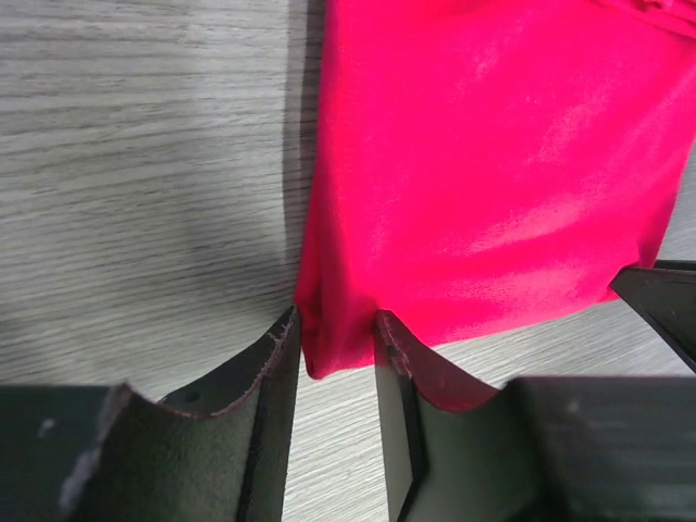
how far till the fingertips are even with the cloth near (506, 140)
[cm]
That'd be 5.6 centimetres.
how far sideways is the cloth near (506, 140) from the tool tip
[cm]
6.3 centimetres right, more or less.
